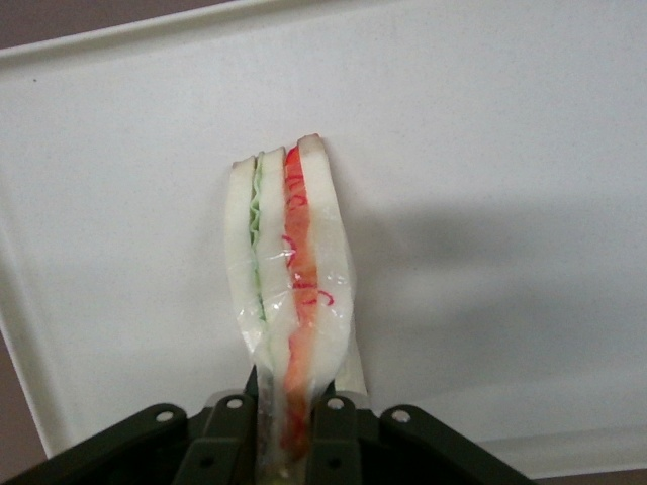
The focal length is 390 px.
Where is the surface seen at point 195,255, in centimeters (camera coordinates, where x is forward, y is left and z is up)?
(21.0, 7.0, -0.4)

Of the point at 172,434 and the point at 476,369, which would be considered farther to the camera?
the point at 476,369

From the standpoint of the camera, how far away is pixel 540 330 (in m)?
0.21

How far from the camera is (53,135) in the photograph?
0.20 m

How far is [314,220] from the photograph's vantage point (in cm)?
15.2

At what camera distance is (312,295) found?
13.8 cm

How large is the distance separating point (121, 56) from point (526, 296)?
9.41 inches

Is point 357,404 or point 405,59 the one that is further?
point 405,59

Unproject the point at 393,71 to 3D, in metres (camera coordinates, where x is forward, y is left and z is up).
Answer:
(0.187, -0.032, 0.085)

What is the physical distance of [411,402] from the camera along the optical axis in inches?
8.81

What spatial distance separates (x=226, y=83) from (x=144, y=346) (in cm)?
15.1

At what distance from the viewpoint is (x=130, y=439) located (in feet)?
0.33

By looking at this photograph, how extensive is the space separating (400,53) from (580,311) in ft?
0.54

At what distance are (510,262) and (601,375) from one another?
0.09 metres

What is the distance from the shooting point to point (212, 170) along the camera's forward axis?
20.0cm

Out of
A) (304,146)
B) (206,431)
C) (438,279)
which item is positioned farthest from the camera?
(438,279)

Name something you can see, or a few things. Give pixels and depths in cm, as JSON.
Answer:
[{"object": "tray", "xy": [505, 153], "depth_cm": 19.3}, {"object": "wrapped sandwich", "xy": [293, 274], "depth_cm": 14.2}]

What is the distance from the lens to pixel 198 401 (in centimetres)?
22.9
